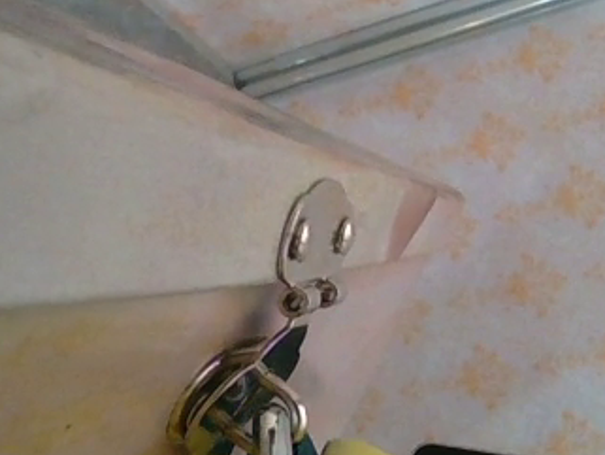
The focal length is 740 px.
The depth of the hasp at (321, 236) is 0.09 m.
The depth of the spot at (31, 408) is 0.06 m.
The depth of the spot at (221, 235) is 0.07 m.
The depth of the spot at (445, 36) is 0.73 m.
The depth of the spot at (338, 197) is 0.09 m.
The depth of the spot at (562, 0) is 0.70 m.
